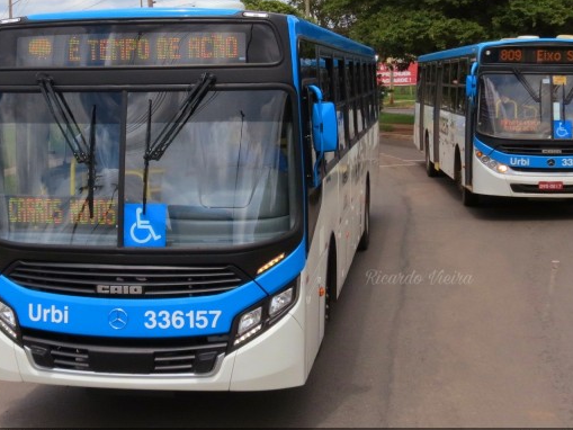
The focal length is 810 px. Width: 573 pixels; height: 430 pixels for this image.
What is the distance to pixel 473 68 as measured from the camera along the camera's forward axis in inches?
528

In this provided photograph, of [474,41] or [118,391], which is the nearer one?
[118,391]

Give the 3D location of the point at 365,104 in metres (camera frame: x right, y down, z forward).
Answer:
(1.10, -1.55, 11.30)

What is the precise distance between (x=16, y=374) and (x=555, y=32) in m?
29.5

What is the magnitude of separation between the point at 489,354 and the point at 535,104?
705 cm

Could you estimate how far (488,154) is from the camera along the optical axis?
13192mm

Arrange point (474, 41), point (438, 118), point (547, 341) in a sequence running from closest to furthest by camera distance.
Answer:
1. point (547, 341)
2. point (438, 118)
3. point (474, 41)

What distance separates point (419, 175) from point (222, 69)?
54.0ft

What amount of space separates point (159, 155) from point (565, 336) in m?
4.36

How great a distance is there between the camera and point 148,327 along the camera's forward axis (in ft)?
15.7

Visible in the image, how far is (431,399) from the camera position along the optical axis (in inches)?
232

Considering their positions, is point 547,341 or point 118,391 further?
point 547,341

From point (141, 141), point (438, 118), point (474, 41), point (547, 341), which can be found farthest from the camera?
point (474, 41)

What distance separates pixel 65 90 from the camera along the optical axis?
5.06 metres

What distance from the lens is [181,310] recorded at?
4785 mm

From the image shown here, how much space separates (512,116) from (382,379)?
25.9 feet

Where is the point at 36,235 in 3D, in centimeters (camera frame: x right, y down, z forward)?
(-156, 13, 504)

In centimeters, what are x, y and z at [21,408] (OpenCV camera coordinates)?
(-189, 138, 581)

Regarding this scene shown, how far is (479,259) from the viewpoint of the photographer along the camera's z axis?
1065 cm

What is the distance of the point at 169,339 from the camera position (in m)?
4.84

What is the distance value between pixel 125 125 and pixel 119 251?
772 millimetres

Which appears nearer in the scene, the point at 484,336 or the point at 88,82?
the point at 88,82

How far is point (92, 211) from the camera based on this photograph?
16.3 ft
